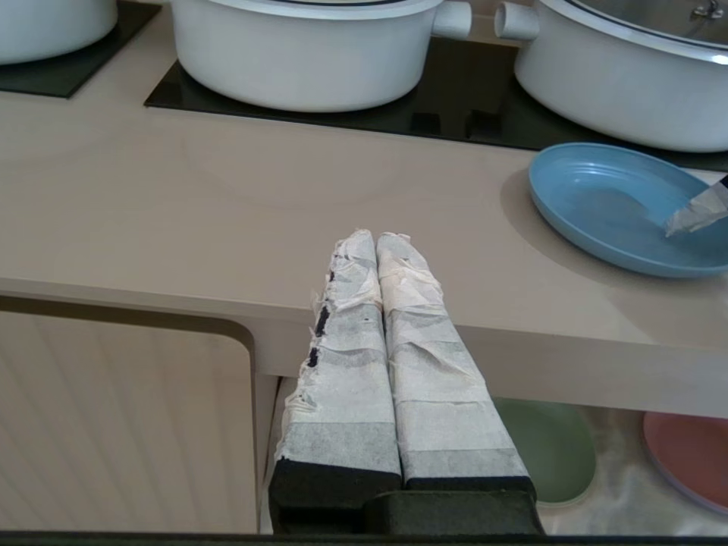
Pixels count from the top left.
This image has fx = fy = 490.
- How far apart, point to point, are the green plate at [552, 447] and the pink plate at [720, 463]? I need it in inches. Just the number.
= 10.0
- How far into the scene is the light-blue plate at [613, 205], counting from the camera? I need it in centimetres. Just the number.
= 50.1
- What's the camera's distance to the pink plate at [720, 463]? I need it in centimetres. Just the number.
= 77.4
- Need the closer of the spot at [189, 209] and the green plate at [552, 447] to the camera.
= spot at [189, 209]
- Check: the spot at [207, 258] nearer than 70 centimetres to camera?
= Yes.
